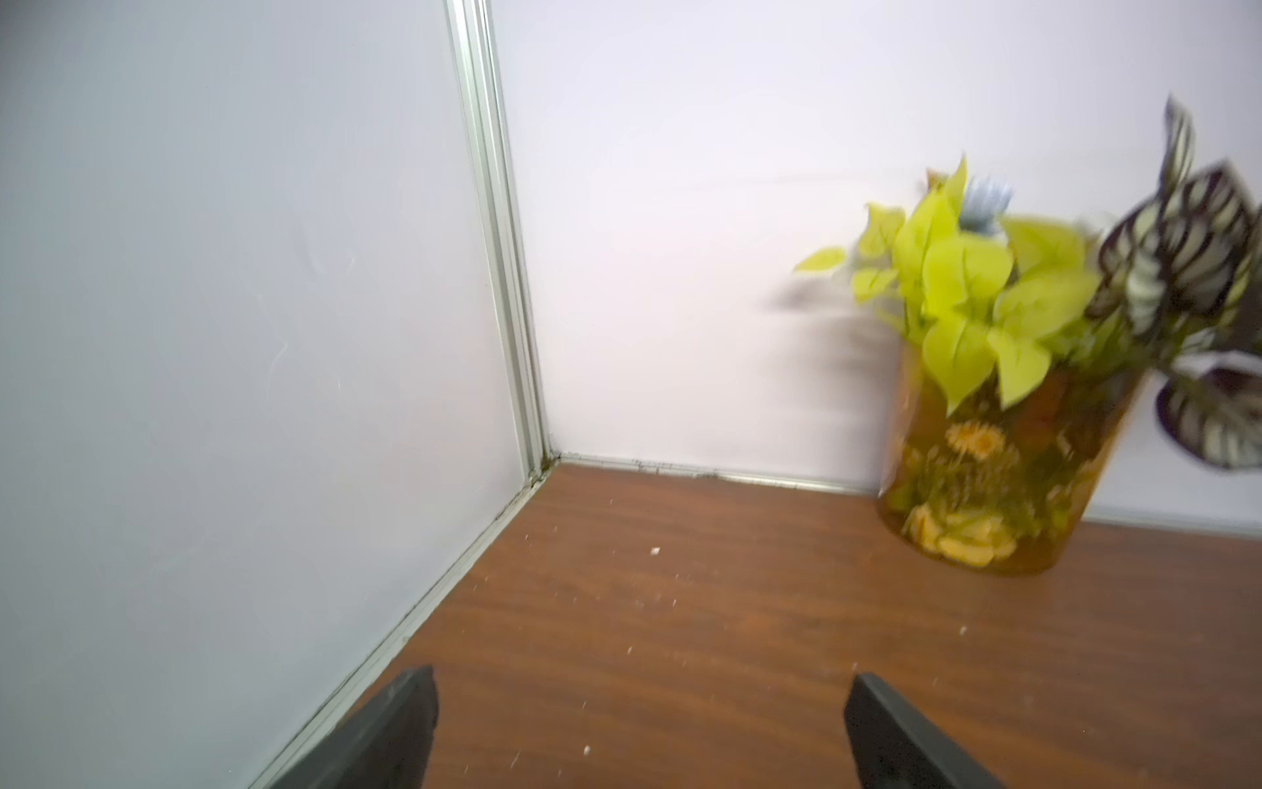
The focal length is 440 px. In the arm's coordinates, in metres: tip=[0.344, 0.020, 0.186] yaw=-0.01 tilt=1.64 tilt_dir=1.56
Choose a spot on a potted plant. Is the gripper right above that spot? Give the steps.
Potted plant: at (1036, 313)
Spot straight below the gripper: below the image
Error right in the image ≈ 0.244 m
Error up in the image ≈ 0.203 m
Image right, in the arm's axes = (cos(yaw), sin(yaw)) = (cos(-0.01), sin(-0.01)) = (1.000, -0.010)
Image up, in the arm's axes = (-sin(yaw), cos(yaw)) = (0.010, 1.000)
Move = error right * image right + error up * image up = 0.244 * (1.000, -0.010) + 0.203 * (0.010, 1.000) = (0.246, 0.201) m
Goal = tip + move = (0.344, 0.020) + (0.246, 0.201) = (0.590, 0.221) m
Length of the move = sqrt(0.246^2 + 0.201^2) = 0.318 m
Lined up (within 0.02 m)? 0.318 >= 0.02, so no
